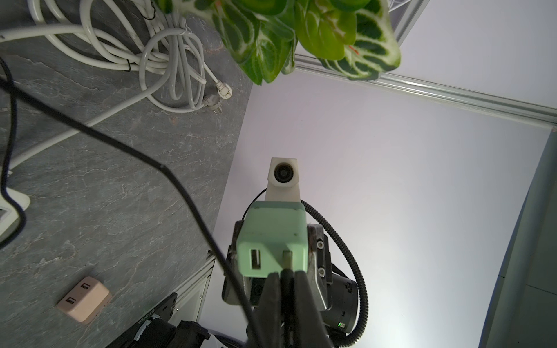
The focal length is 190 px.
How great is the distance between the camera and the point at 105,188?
275mm

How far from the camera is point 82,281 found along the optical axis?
274 mm

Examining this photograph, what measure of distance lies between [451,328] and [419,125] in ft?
2.067

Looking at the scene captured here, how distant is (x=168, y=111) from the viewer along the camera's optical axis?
346mm

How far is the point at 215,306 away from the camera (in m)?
0.757

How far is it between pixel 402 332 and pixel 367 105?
729 mm

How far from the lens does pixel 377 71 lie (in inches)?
4.64

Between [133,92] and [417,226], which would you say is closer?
[133,92]

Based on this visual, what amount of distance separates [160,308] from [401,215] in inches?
29.16

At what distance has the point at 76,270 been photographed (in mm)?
266

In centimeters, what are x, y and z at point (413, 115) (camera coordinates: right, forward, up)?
(43.9, 64.9, 17.4)

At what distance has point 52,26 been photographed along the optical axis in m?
0.176

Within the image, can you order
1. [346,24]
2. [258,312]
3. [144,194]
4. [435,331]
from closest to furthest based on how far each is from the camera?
[258,312]
[346,24]
[144,194]
[435,331]

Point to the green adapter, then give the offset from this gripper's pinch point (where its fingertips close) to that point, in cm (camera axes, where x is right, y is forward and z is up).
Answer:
(272, 238), offset (-0.5, 1.1, 1.7)

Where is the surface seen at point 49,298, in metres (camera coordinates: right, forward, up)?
(-0.289, 0.243, -0.148)

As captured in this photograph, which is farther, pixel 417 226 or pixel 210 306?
pixel 210 306

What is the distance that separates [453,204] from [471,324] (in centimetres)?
36.6

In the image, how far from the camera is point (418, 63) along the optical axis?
21.60 inches
